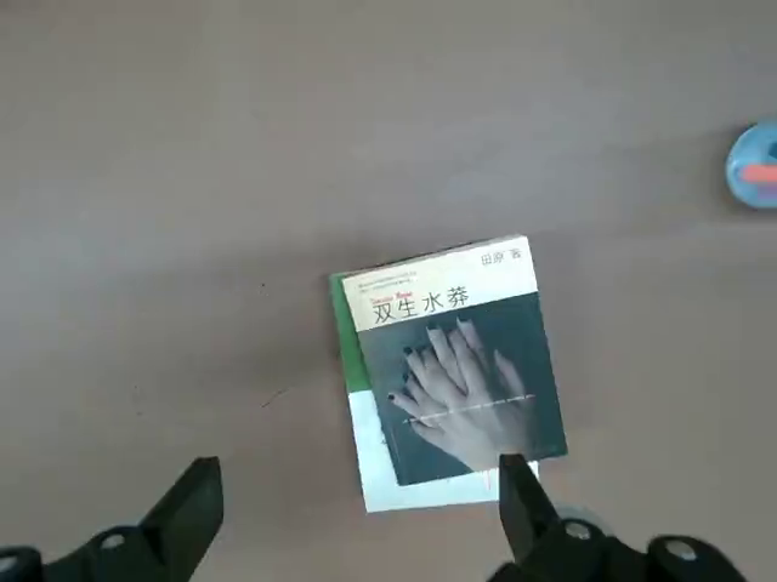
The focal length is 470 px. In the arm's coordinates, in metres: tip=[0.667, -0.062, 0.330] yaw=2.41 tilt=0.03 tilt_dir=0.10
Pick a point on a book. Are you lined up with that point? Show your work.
Book: at (446, 357)
Spot straight below the gripper: (387, 312)
Gap right in the picture ≈ 0.054 m
Gap up in the picture ≈ -0.042 m
Picture right, in the arm's axes = (cos(yaw), sin(yaw)) = (cos(2.41), sin(2.41)) = (-0.744, 0.668)
Picture up, in the arm's axes = (-sin(yaw), cos(yaw)) = (-0.668, -0.744)
Move = gap right · picture right + gap up · picture up = 0.054 · (-0.744, 0.668) + (-0.042) · (-0.668, -0.744) = (-0.012, 0.067) m
Goal = tip + move = (0.667, -0.062) + (-0.012, 0.067) = (0.655, 0.005) m
Length of the move = √((-0.012)² + 0.067²) = 0.068 m
Lined up (within 0.02 m)? 0.068 ≥ 0.02, so no
